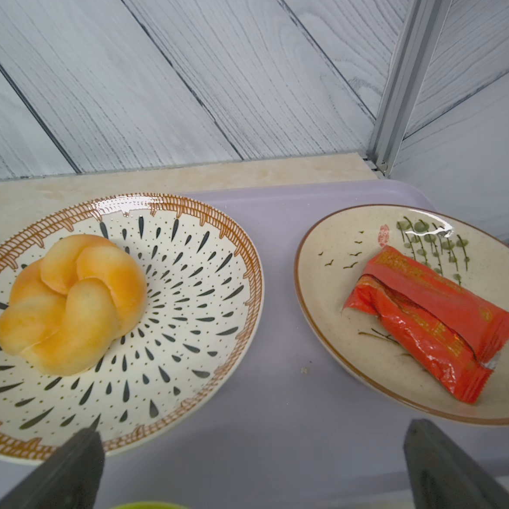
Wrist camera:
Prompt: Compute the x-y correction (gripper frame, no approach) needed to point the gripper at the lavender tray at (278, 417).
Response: 0.021 metres right, then 0.062 metres down

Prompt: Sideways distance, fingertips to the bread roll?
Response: 0.102 metres left

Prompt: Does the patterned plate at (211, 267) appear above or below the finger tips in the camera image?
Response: Above

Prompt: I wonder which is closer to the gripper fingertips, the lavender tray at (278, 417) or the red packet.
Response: The lavender tray

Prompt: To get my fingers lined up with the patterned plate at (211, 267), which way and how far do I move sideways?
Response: 0.025 metres left

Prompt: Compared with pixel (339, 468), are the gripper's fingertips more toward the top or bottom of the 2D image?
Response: Top

